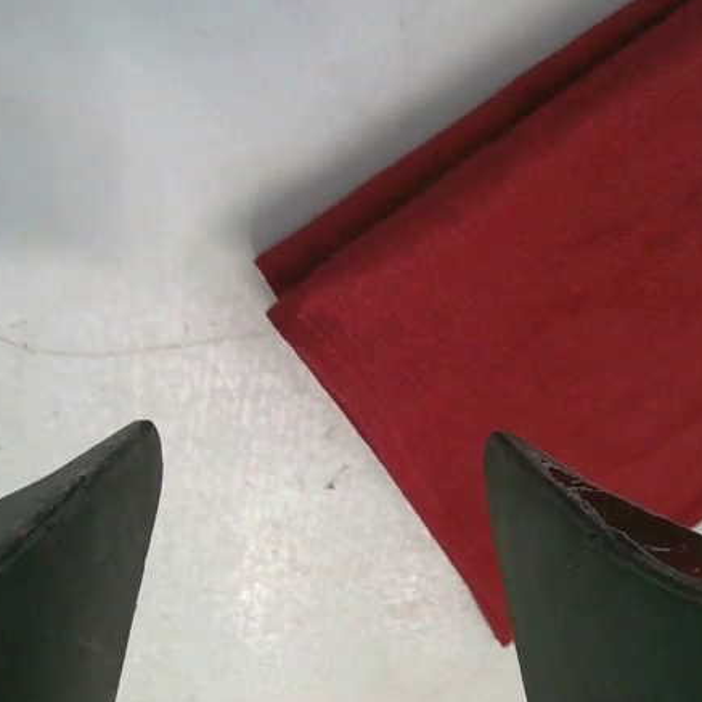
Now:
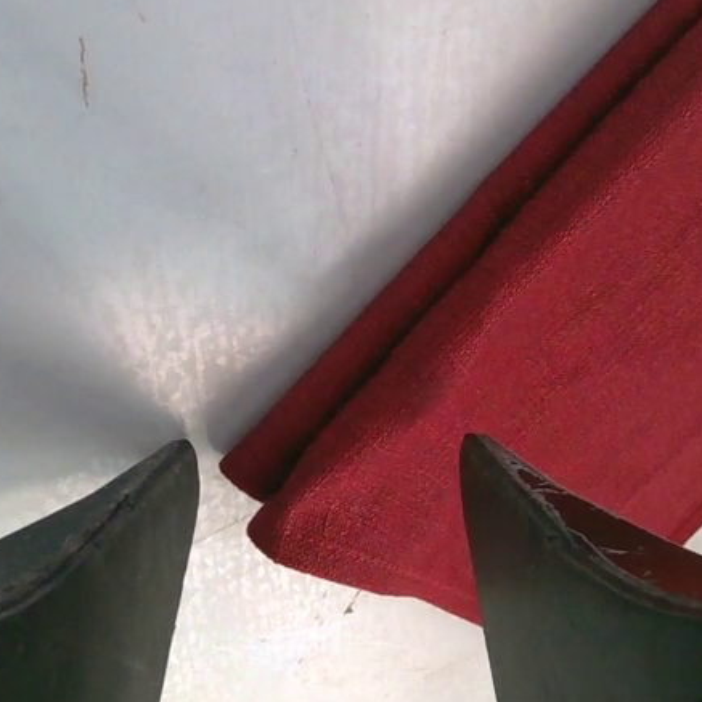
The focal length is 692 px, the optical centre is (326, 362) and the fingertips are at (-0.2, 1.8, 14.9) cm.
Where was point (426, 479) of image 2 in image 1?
[428, 342]
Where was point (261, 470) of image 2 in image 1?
[290, 266]
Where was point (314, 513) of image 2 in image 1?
[326, 312]
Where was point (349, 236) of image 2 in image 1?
[405, 85]
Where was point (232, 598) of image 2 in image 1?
[231, 419]
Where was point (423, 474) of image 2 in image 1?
[425, 335]
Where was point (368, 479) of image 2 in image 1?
[378, 305]
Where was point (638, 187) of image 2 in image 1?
[653, 117]
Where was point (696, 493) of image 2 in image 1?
[683, 494]
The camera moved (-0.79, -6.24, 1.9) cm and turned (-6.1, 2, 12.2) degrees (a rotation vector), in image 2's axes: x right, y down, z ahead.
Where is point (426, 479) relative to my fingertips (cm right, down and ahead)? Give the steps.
Same point in image 1: (428, 342)
Lens distortion: small
Without the rotation = (428, 342) rotated by (6.1, -2, -12.2) degrees = (390, 250)
Shift in y = 250 - 479 = -229 px
Pixels from centre = 250 - 362 = -112 px
Depth = (focal length · move down - pixels from centre · move ahead) / shift = (692 · (-6.24) - (-112) · 1.9) / (-229) = (-4318.08 - (-212.8)) / (-229) = -4105.28 / (-229) = 17.9 cm
Right of the camera = (x - centre x) · depth / focal length = (426 - 326) · 17.9 / 692 = 2.6 cm
Down from the camera = (y - centre y) · depth / focal length = (479 - 362) · 17.9 / 692 = 3.0 cm
From the fingertips = (right, down, depth) - fingertips = (2.6, 3.0, 17.9) - (-0.2, 1.8, 14.9) = (2.8, 1.2, 3.0) cm
Between the fingers? no
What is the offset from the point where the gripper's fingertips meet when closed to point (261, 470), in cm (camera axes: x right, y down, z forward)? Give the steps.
Same point in image 1: (290, 266)
Lens distortion: small
Without the rotation = (290, 266) rotated by (6.1, -2, -12.2) degrees = (237, 202)
Shift in y = 202 - 470 = -268 px
Pixels from centre = 202 - 362 = -160 px
Depth = (focal length · move down - pixels from centre · move ahead) / shift = (692 · (-6.24) - (-160) · 1.9) / (-268) = (-4318.08 - (-304)) / (-268) = -4014.08 / (-268) = 15.0 cm
Right of the camera = (x - centre x) · depth / focal length = (261 - 326) · 15.0 / 692 = -1.4 cm
Down from the camera = (y - centre y) · depth / focal length = (470 - 362) · 15.0 / 692 = 2.3 cm
From the fingertips = (right, down, depth) - fingertips = (-1.4, 2.3, 15.0) - (-0.2, 1.8, 14.9) = (-1.2, 0.5, 0.1) cm
Between the fingers? yes
